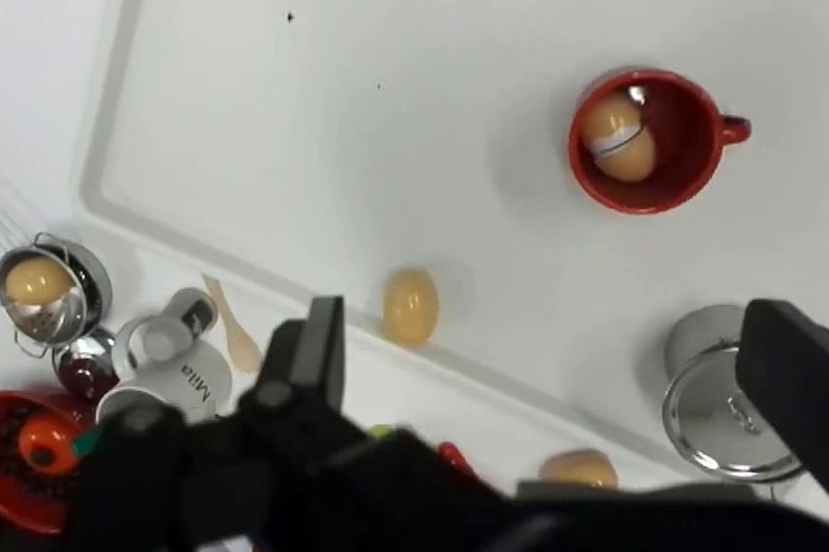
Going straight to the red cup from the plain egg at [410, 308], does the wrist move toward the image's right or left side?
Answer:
right
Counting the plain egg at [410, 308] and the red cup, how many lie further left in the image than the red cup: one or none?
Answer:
one
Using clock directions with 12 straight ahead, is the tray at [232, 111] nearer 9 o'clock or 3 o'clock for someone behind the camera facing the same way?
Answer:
9 o'clock
